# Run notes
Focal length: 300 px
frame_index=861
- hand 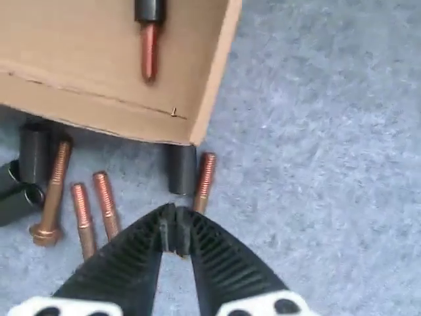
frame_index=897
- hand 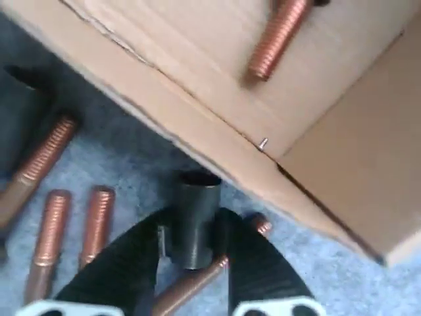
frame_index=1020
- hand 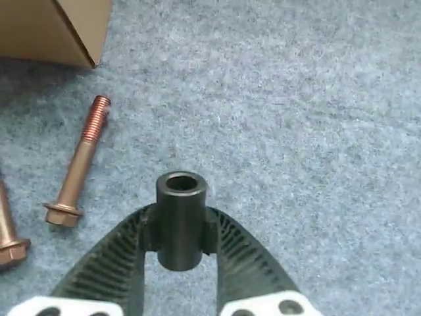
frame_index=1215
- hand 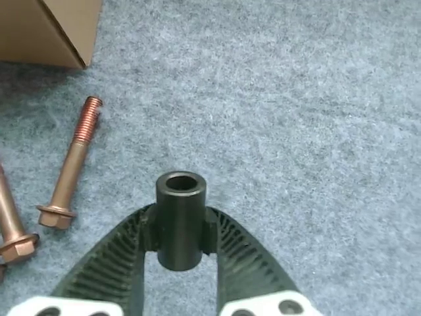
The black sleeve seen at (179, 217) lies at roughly 10.6 cm from the camera.
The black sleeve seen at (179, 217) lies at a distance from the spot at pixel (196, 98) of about 9.5 cm.
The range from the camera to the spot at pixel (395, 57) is 19.8 cm.
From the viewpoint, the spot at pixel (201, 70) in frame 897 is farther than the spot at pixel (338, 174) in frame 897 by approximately 2.1 cm.
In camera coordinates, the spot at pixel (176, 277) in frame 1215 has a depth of 16.1 cm.
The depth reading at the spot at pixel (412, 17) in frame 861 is 18.1 cm.
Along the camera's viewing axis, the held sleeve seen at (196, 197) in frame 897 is 10.5 cm out.
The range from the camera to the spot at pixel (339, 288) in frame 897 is 14.1 cm.
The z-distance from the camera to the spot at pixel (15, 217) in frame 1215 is 15.4 cm.
